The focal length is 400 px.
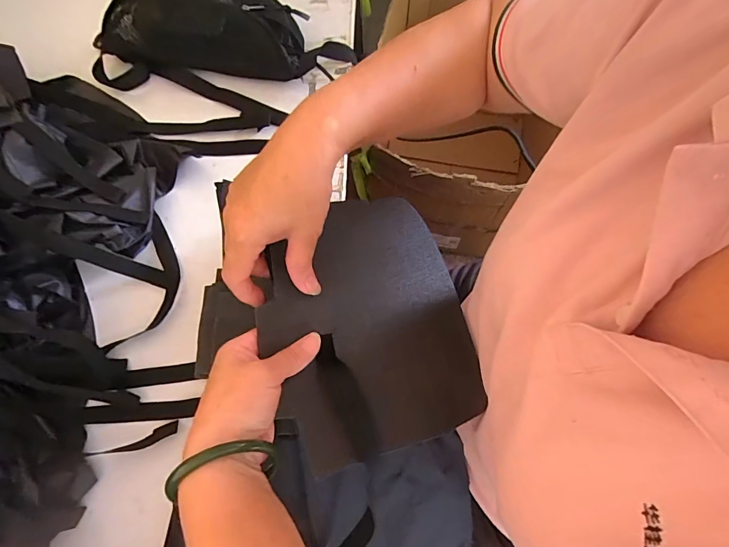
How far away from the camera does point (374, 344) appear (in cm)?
36.0

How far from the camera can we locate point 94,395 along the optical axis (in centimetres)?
44.2

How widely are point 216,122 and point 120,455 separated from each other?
1.408 feet

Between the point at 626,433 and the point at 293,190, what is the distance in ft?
0.789

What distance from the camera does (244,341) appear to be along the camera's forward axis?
318 mm

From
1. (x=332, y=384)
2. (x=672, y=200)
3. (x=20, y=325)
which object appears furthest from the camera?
(x=20, y=325)

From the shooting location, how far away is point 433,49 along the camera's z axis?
311 mm

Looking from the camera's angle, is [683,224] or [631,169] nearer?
[683,224]

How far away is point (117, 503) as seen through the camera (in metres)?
0.427

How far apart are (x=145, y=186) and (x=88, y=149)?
0.332 feet

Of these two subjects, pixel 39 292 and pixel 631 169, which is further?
pixel 39 292

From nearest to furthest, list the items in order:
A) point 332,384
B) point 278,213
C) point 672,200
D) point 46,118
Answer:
point 672,200 < point 278,213 < point 332,384 < point 46,118

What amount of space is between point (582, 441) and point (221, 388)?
0.732 ft

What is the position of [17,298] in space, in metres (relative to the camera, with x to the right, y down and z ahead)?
(-0.383, 0.028, 0.439)

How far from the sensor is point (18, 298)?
442mm

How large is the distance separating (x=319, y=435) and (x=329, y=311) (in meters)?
0.101

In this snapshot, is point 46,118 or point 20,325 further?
point 46,118

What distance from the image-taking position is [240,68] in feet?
1.837

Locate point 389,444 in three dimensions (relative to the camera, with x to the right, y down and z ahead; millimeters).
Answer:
(21, 145, 338)

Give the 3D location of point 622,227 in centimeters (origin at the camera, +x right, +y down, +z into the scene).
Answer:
(14.3, -2.6, 22.1)

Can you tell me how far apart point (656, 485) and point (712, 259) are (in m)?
0.102

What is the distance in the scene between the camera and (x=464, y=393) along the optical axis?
37.5cm

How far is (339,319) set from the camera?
348mm
